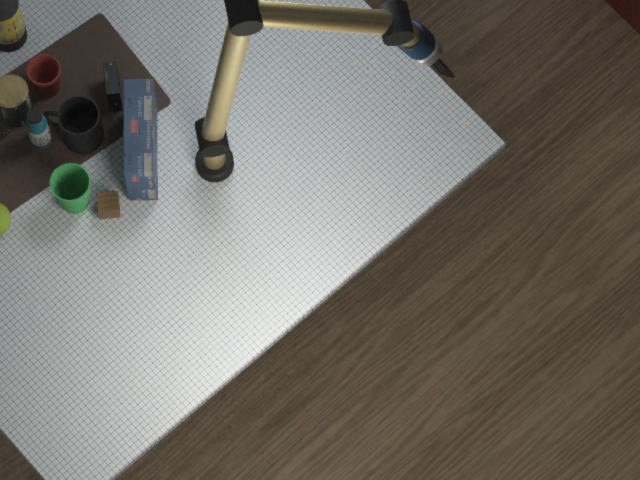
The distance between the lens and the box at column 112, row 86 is 4.56 meters.
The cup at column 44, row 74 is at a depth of 4.65 meters.
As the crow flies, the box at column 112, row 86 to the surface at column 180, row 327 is 0.51 meters.
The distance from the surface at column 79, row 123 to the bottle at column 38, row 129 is 0.13 meters.
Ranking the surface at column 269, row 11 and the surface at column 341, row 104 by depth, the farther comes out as the surface at column 341, row 104.
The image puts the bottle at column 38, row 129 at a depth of 4.52 meters.
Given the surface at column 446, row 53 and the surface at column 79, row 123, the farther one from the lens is the surface at column 446, row 53.
